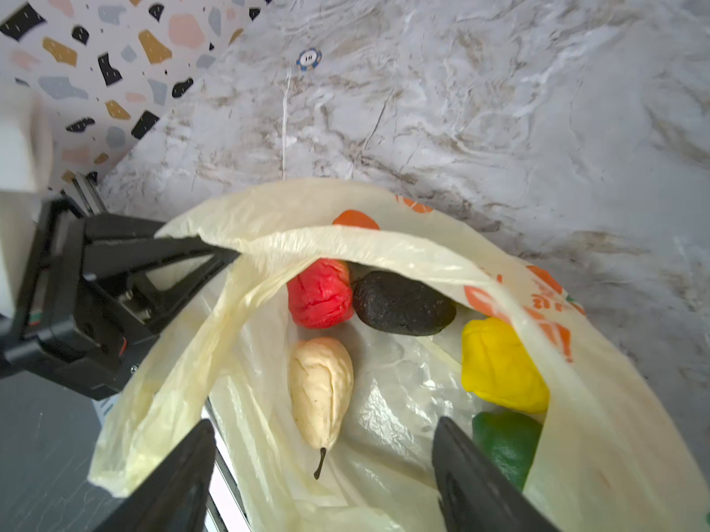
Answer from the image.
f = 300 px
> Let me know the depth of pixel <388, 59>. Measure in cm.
41.6
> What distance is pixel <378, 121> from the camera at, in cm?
38.9
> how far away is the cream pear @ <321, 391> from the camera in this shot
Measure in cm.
24.7
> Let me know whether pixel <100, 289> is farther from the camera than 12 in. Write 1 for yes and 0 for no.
0
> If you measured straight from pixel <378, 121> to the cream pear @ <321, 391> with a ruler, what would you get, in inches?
12.3
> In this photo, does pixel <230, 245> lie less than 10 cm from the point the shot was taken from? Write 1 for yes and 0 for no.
0
